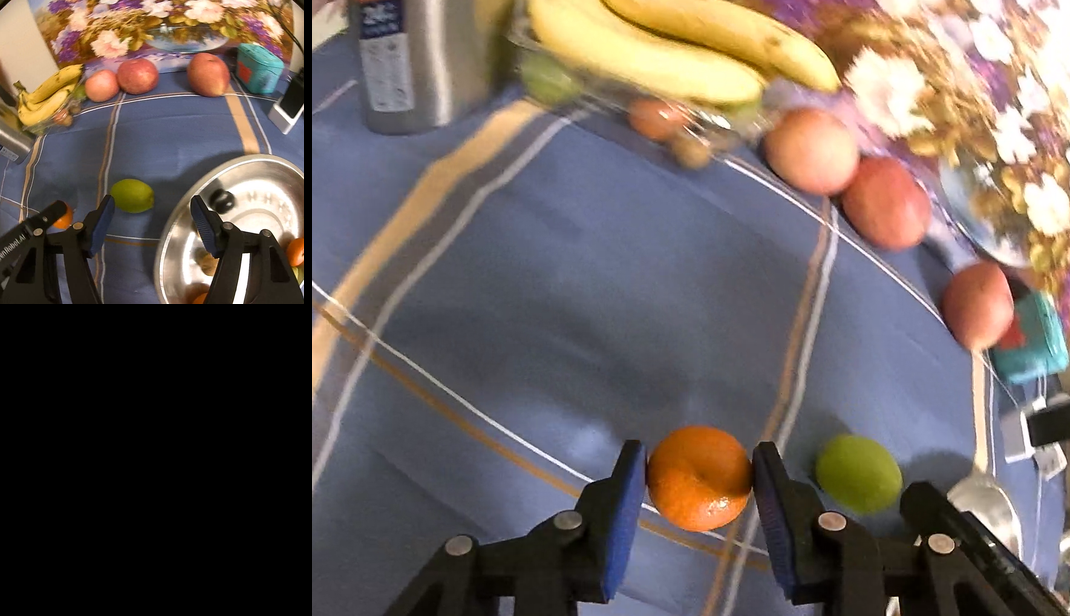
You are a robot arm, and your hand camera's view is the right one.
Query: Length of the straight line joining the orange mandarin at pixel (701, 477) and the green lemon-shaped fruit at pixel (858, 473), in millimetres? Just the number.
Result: 94
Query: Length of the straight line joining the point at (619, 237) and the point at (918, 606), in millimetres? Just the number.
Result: 193
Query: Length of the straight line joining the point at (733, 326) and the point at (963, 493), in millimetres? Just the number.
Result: 194
